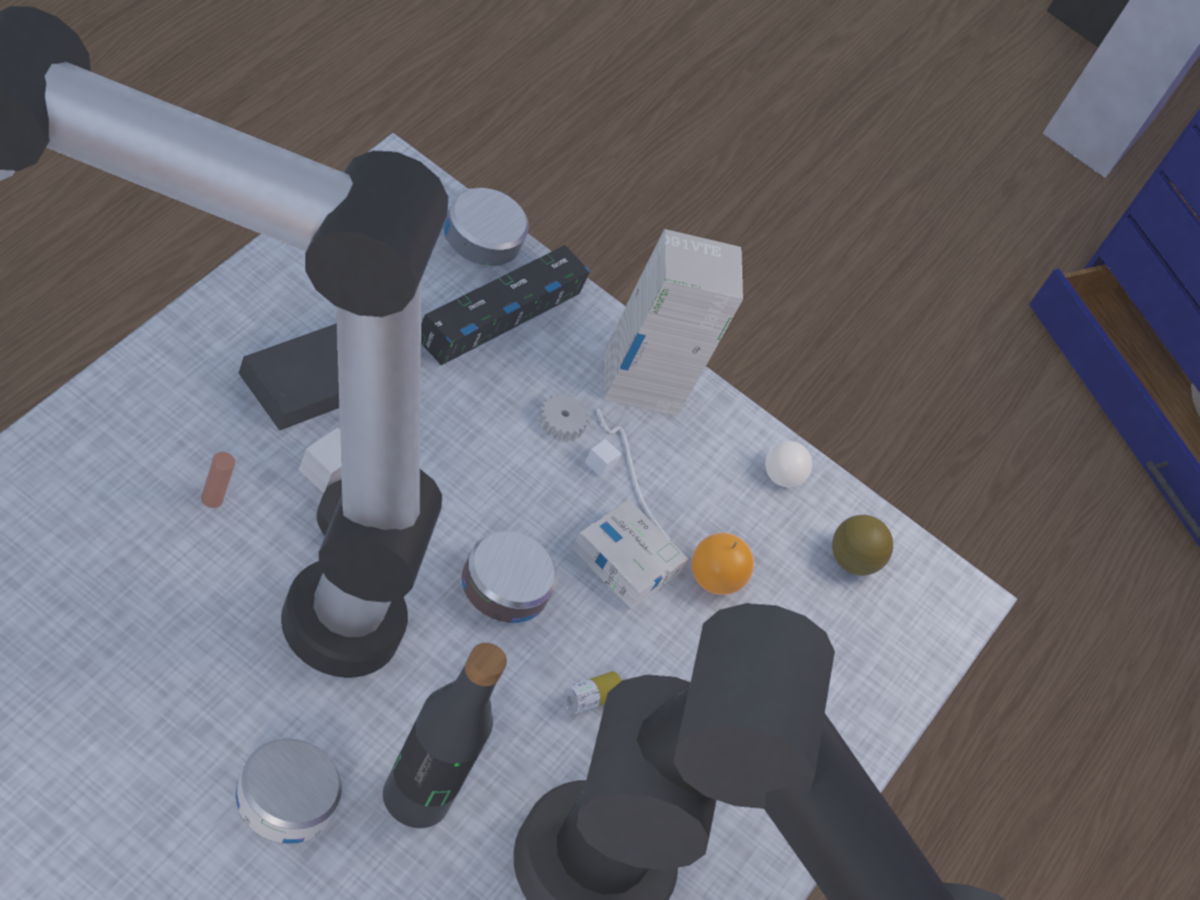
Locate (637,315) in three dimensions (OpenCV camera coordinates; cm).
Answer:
(3.7, -13.3, 222.5)

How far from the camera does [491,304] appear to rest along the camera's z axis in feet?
7.437

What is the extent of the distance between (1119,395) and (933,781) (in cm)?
80.4

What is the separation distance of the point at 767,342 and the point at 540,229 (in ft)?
1.260

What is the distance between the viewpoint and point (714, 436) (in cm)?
230.8

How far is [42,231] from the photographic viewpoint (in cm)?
311.2

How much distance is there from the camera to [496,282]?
2287 millimetres

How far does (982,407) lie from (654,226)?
1.899 ft

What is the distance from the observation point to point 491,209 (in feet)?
7.716

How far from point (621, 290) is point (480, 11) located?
59.4 cm

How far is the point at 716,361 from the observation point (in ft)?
11.044

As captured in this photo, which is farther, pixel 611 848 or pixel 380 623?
pixel 380 623

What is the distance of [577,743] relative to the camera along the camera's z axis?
2.033 metres

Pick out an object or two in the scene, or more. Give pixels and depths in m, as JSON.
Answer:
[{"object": "ball", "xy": [788, 464], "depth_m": 2.261}]

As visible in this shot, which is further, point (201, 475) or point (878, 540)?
point (878, 540)

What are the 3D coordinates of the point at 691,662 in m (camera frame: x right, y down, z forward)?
(0.086, 0.200, 2.127)

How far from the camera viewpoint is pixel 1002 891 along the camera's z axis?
2955mm

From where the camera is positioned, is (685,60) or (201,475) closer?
(201,475)
